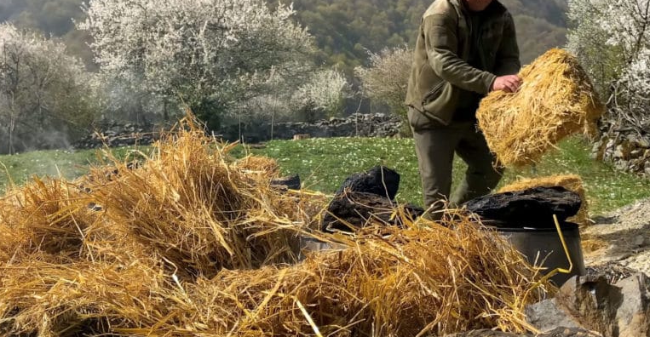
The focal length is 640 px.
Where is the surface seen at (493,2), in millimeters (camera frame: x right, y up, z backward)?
(1197, 1182, -4468)

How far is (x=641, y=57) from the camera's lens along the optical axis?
51.0 ft

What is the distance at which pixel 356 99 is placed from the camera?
68938mm

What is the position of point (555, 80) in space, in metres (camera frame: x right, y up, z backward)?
(1.56, 0.60, -4.26)

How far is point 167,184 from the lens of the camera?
2661mm

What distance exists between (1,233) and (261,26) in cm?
3289

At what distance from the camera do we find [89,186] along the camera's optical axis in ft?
9.60

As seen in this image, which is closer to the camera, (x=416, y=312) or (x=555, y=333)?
(x=555, y=333)

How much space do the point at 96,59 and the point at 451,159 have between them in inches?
1302

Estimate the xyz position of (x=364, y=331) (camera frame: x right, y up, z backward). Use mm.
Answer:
(132, -547, -2142)

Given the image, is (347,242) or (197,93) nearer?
(347,242)

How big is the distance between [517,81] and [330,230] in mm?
2112

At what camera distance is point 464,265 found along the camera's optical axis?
6.95 feet

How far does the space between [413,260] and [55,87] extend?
39.3 meters

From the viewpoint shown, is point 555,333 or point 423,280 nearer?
point 555,333

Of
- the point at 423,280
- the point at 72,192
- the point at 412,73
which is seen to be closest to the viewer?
the point at 423,280

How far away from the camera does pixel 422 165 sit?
15.4 ft

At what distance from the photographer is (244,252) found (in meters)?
2.59

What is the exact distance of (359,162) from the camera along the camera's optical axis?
15467 millimetres

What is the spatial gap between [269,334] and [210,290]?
33cm

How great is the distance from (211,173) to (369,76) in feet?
117

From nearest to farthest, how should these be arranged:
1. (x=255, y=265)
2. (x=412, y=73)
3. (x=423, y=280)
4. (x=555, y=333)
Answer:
1. (x=555, y=333)
2. (x=423, y=280)
3. (x=255, y=265)
4. (x=412, y=73)

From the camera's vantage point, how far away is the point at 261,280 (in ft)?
7.44
